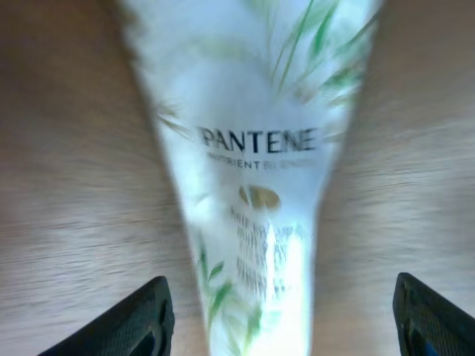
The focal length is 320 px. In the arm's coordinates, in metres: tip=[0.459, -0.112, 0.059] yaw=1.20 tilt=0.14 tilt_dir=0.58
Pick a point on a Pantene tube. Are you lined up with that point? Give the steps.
Pantene tube: at (249, 64)
Where the gripper would land: (268, 182)
Gap right in the image ≈ -0.006 m
Gap up in the image ≈ 0.058 m
Image right, in the arm's axes = (cos(yaw), sin(yaw)) = (cos(1.20), sin(1.20)) = (0.362, 0.932)
Image up, in the arm's axes = (-sin(yaw), cos(yaw)) = (-0.932, 0.362)
Move = gap right * image right + gap up * image up = -0.006 * (0.362, 0.932) + 0.058 * (-0.932, 0.362) = (-0.056, 0.015) m
Target = tip + move = (0.459, -0.112) + (-0.056, 0.015) = (0.403, -0.097) m
Distance to move = sqrt((-0.056)^2 + 0.015^2) = 0.058 m
Lined up (within 0.02 m)? 0.058 >= 0.02, so no
